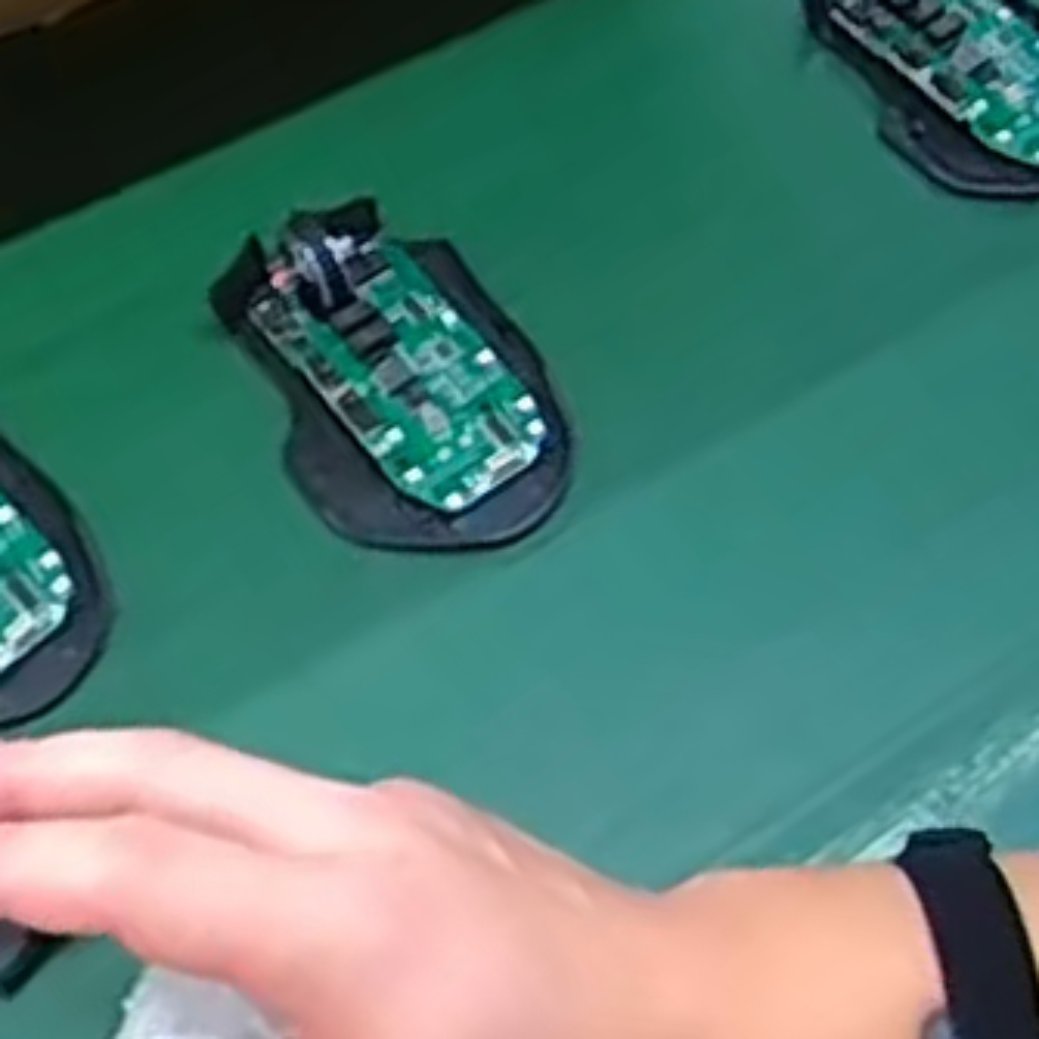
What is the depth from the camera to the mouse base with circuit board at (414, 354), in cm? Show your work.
Opposite edges: (316, 208), (479, 551)
Physical size across the view: about 10.6 cm
Apparent size = sqrt((479 - 316)^2 + (551 - 208)^2) = 380 px
Focal length: about 1780 px
Depth = focal length * physical size / apparent size = 1780 * 10.6 / 380 = 49.7 cm
